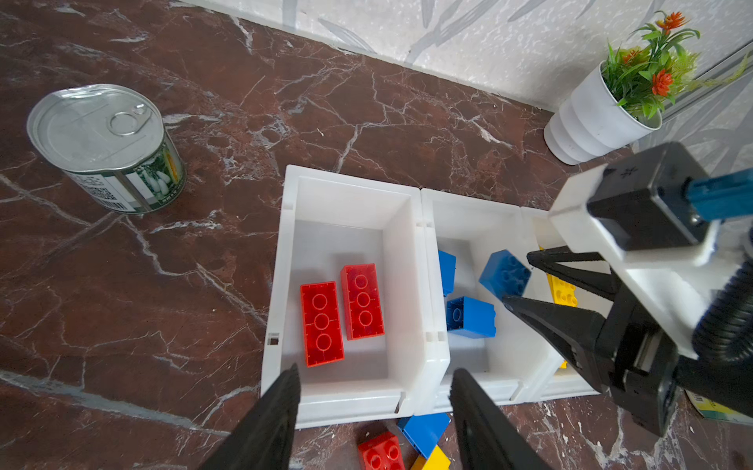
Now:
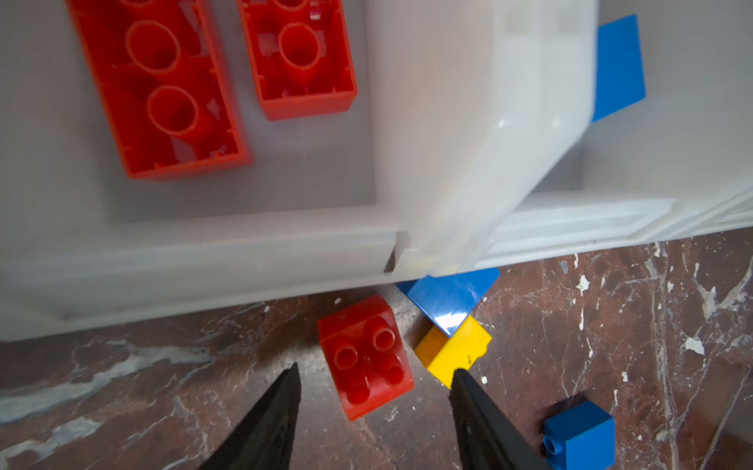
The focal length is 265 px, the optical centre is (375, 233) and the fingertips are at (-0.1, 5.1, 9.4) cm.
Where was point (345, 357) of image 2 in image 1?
[375, 462]
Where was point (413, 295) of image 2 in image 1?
[406, 431]
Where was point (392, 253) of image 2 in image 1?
[398, 402]
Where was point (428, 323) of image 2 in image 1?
[416, 452]
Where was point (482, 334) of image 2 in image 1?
[445, 459]
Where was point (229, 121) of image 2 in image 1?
[341, 346]
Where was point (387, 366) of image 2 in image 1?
[395, 468]
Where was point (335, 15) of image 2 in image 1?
[377, 308]
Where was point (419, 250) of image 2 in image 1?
[409, 400]
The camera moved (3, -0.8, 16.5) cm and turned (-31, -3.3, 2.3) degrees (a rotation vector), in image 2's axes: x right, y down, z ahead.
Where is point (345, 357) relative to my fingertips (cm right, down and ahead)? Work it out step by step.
Same point in image 1: (375, 462)
Lens distortion: small, but non-square pixels can throw off triangulation
Estimated depth ≈ 10.5 cm
Right of the camera ≈ -1.2 cm
Down from the camera ≈ 4.6 cm
Offset = (right, down, depth) - fingertips = (-1.2, 4.6, 10.5) - (-0.1, 5.1, 9.4) = (-1.1, -0.5, 1.1) cm
Between the fingers? maybe
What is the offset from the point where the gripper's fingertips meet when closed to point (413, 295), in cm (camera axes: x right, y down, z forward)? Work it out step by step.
Same point in image 1: (406, 431)
Lens distortion: small, but non-square pixels can throw off triangulation
Estimated depth ≈ 11.6 cm
Right of the camera ≈ 1.7 cm
Down from the camera ≈ 2.5 cm
Offset = (right, down, depth) - fingertips = (1.7, 2.5, 11.6) - (-0.1, 5.1, 9.4) = (1.8, -2.6, 2.2) cm
Between the fingers? no
